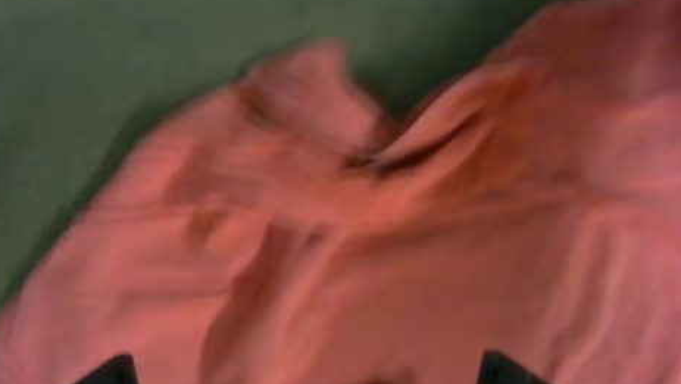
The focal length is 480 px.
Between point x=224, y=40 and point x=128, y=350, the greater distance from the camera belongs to point x=224, y=40.
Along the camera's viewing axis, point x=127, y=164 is 24.0 cm out.
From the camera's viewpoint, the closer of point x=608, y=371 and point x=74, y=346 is point x=74, y=346.
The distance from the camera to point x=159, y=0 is 26.1 cm.
